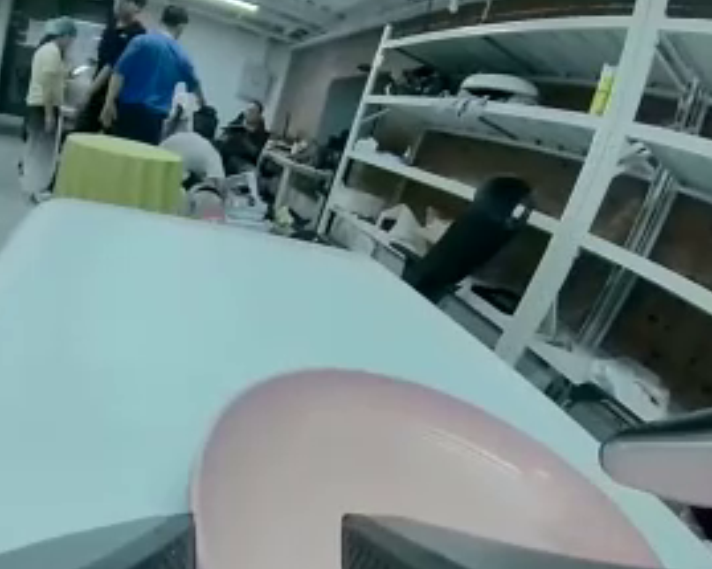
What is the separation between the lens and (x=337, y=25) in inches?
206.25

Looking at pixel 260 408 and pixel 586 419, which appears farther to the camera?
pixel 586 419

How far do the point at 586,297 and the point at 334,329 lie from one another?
6.676ft

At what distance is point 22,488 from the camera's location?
138 millimetres

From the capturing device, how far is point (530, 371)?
2084 mm

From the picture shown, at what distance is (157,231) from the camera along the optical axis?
0.540 meters

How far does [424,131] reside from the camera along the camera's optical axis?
3.361 meters

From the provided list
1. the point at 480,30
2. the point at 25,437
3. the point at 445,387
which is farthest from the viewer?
the point at 480,30

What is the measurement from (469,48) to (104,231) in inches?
102.15

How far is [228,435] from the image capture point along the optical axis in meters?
0.199

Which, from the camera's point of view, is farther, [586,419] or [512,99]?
[512,99]

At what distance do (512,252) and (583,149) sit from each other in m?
0.746

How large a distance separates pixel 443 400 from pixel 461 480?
61 millimetres

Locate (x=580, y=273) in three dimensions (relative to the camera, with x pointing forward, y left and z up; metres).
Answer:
(2.104, -1.214, 0.067)

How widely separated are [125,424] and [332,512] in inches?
5.33

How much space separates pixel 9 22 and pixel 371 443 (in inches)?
317.79

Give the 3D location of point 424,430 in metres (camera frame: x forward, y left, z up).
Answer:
(0.293, -0.054, -0.108)

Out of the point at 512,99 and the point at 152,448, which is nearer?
the point at 152,448

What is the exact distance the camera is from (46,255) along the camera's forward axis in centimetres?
35.3

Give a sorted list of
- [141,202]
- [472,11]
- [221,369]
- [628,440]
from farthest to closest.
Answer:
[472,11] → [141,202] → [221,369] → [628,440]

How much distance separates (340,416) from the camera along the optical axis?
0.882ft

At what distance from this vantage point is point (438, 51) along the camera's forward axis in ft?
8.558

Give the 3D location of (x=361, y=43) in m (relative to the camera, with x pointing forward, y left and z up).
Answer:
(4.712, -0.156, 3.019)
